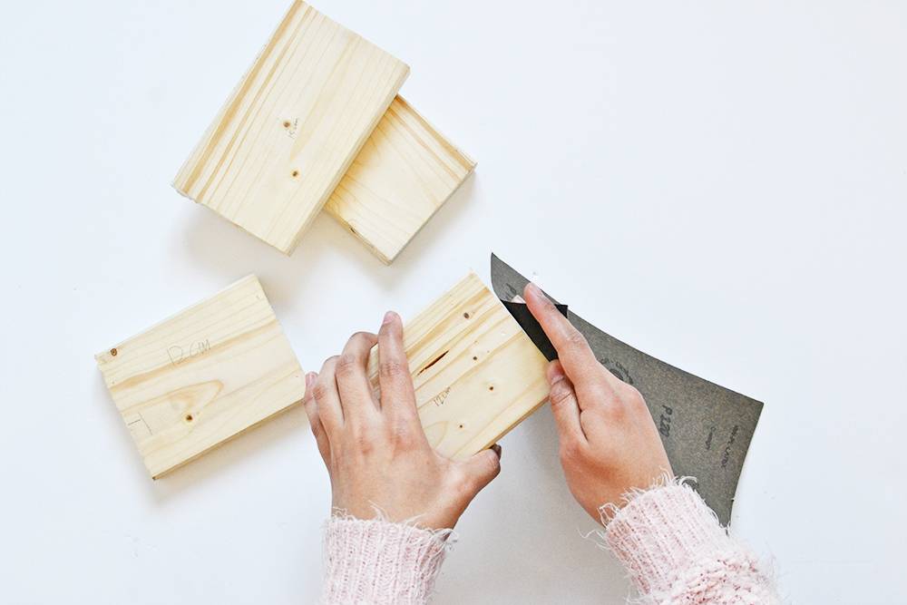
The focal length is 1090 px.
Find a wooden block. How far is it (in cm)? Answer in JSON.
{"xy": [202, 376], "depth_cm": 72.5}
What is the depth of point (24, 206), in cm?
75.6
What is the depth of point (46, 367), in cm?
75.0
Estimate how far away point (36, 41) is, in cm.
76.0
